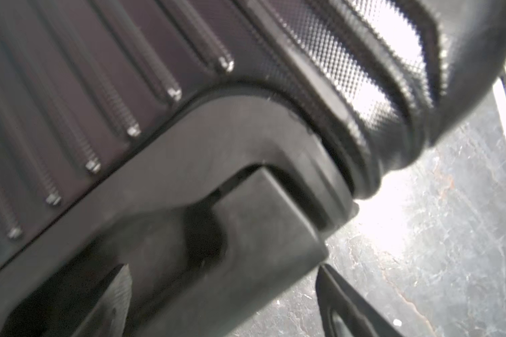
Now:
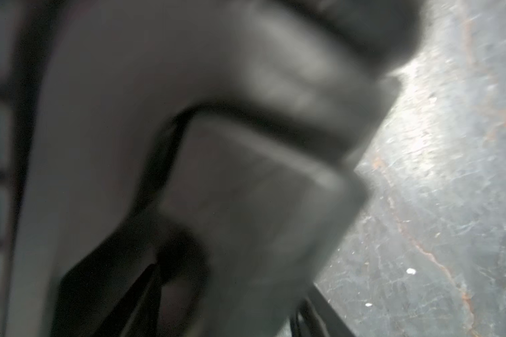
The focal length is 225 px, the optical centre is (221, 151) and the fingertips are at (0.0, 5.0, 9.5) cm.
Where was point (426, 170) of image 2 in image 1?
[399, 221]
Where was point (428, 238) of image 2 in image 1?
[408, 286]
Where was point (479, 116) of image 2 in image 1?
[432, 179]
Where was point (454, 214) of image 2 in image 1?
[426, 263]
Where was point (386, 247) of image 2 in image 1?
[373, 295]
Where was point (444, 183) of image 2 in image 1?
[415, 233]
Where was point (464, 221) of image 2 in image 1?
[434, 270]
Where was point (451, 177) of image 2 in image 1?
[420, 229]
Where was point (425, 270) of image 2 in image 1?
[409, 322]
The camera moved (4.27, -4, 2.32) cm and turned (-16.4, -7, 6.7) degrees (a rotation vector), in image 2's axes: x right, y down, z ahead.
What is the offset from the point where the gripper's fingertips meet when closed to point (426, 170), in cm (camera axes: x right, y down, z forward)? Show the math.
Same point in image 1: (399, 221)
Lens distortion: small, but non-square pixels can throw off triangulation
Depth ~ 21.8 cm
Right of the camera = (x - centre x) * depth / focal length = (426 - 221) * 21.8 / 225 = 19.9 cm
Down from the camera = (y - centre y) * depth / focal length = (170 - 151) * 21.8 / 225 = 1.8 cm
From the fingertips = (right, down, depth) - fingertips = (19.9, 1.8, 21.8) - (0.0, 5.0, 9.5) = (19.9, -3.2, 12.3) cm
Is that point where the fingertips would close? no
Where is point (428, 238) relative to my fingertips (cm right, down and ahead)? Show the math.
Same point in image 1: (408, 286)
Lens distortion: small
Corrected for the turn = (408, 286) rotated by (16.4, 7, -6.7) degrees = (446, 196)
Parallax in y = 196 - 238 = -42 px
Pixels from centre = 196 - 151 = 45 px
Depth = (focal length * move down - pixels from centre * move ahead) / parallax = (225 * (-4) - 45 * 2.32) / (-42) = (-900 - 104.4) / (-42) = -1004.4 / (-42) = 23.9 cm
Right of the camera ~ 22.0 cm
Down from the camera ~ 8.6 cm
From the fingertips = (right, down, depth) - fingertips = (22.0, 8.6, 23.9) - (0.0, 5.0, 9.5) = (22.0, 3.6, 14.4) cm
Is that point where the fingertips would close? no
